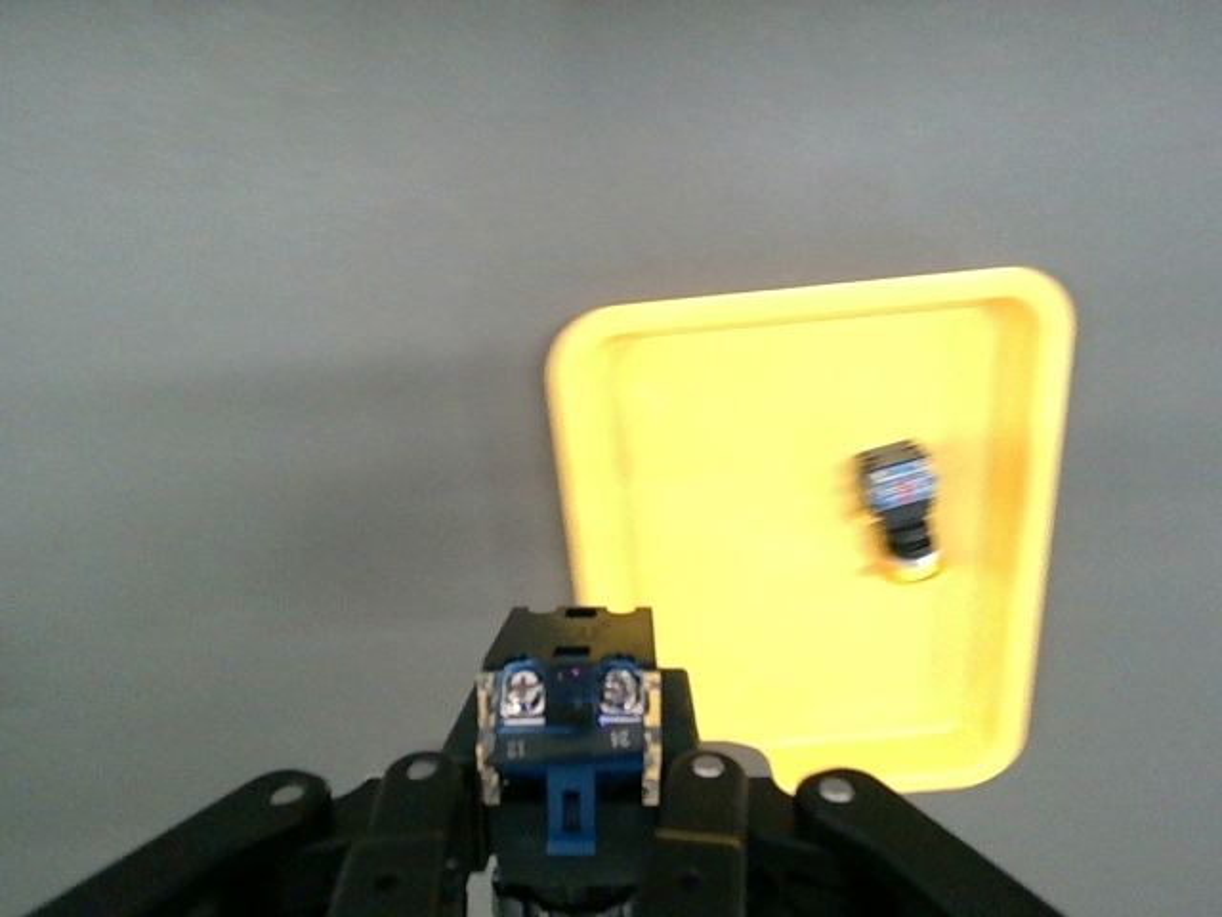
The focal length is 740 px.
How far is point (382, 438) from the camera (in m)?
0.42
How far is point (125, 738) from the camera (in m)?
0.50
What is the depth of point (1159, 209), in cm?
38.0
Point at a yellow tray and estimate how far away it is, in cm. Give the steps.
Pixel: (715, 419)
Opposite edges: (572, 567), (1051, 521)
Apparent size = sqrt((1051 - 572)^2 + (567 - 521)^2) = 481 px
True size ≈ 27.2 cm
Depth = focal length * true size / apparent size = 740 * 27.2 / 481 = 41.8 cm
